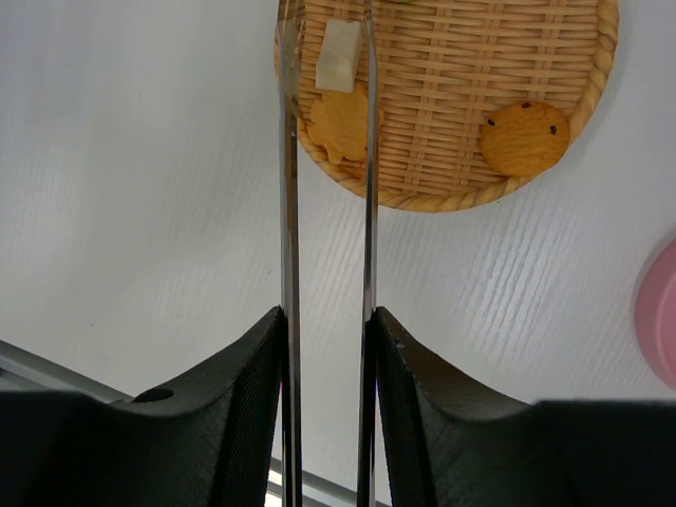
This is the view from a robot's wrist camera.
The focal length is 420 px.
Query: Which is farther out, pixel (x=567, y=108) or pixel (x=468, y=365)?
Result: pixel (x=468, y=365)
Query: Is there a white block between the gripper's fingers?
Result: Yes, there is.
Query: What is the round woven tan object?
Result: It is a shallow wicker basket or tray.
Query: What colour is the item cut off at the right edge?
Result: It is pink.
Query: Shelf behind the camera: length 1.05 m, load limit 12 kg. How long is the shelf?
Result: 1.05 m
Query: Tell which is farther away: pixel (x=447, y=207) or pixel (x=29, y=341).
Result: pixel (x=29, y=341)
